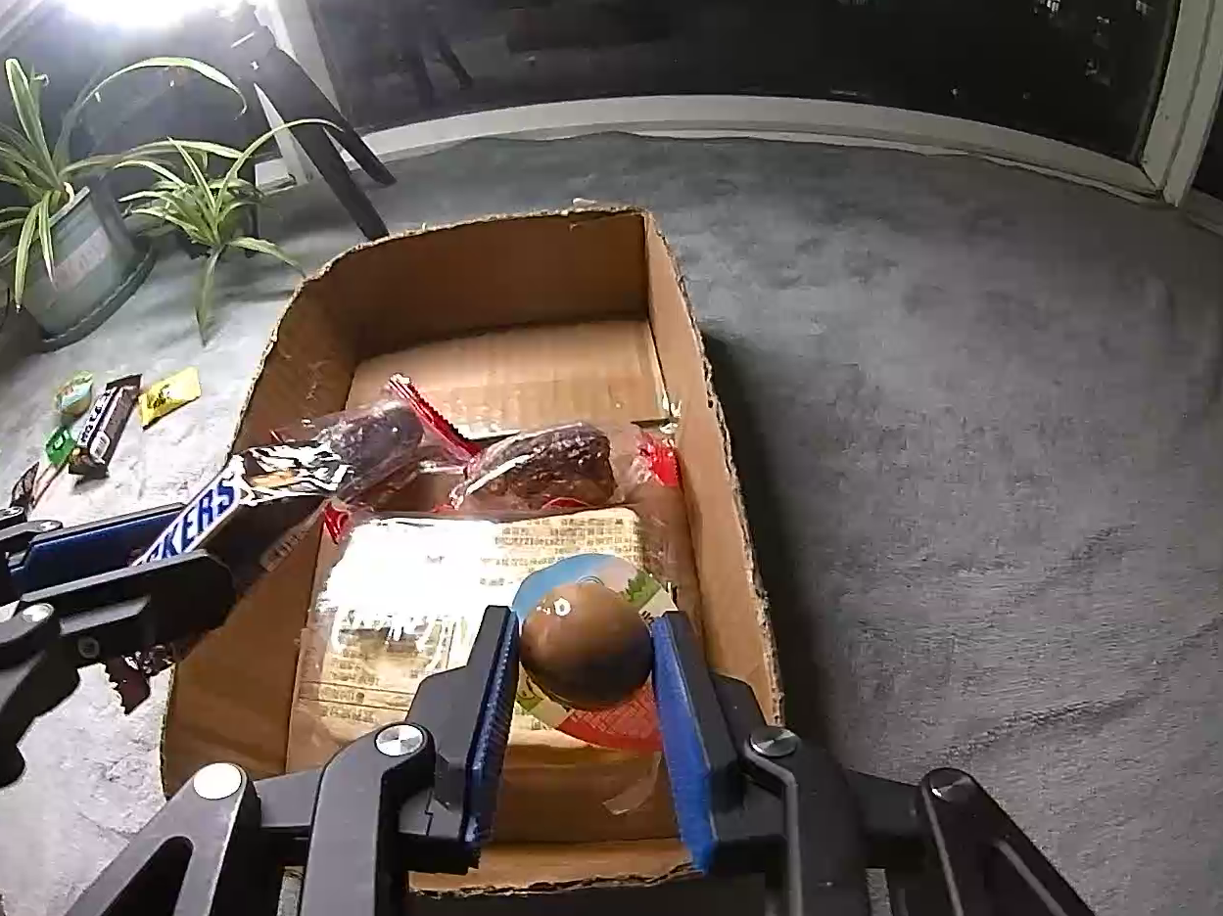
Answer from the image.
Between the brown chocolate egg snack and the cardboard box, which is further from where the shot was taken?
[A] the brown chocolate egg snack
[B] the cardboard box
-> B
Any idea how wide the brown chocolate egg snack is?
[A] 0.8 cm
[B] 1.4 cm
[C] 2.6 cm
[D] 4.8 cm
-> C
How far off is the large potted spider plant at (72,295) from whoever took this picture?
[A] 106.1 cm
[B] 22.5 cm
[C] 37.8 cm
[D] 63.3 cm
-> C
